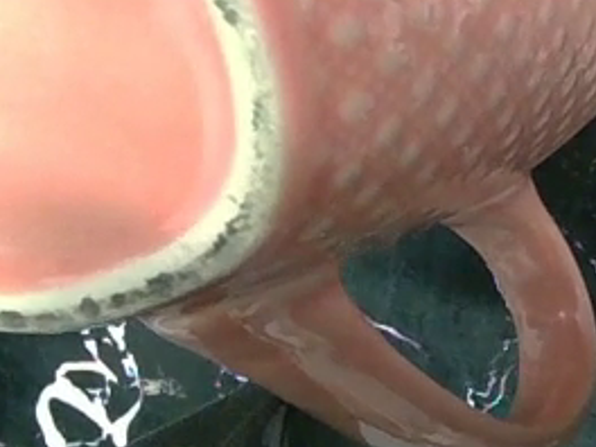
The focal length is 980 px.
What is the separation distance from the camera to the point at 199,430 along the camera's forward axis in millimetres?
104

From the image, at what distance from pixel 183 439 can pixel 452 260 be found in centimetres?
9.6

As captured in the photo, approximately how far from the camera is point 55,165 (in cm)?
8.6

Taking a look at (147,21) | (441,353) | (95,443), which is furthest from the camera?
(95,443)

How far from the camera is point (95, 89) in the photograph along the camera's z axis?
83 mm

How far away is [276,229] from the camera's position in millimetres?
86

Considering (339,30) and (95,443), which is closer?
(339,30)

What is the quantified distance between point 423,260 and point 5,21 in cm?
12.0

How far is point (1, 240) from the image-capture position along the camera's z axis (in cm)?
8.9

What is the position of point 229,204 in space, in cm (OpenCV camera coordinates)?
(-0.5, -0.2, 8.3)

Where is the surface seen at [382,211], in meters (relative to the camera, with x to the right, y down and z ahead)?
(0.008, -0.001, 0.096)

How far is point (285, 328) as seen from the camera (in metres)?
0.101

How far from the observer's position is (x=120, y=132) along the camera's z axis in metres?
0.084

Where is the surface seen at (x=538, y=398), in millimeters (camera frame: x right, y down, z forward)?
(30, 22, 119)

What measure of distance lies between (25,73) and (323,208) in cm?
2.6

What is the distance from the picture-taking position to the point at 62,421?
257 millimetres

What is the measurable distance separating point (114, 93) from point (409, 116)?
0.082 ft

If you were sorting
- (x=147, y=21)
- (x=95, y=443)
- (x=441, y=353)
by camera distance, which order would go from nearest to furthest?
(x=147, y=21) → (x=441, y=353) → (x=95, y=443)

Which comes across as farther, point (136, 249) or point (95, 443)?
point (95, 443)

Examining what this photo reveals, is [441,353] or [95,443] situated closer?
[441,353]

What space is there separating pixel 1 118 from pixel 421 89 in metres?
0.034

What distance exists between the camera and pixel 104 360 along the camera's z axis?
0.794 ft

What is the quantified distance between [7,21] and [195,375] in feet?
0.513
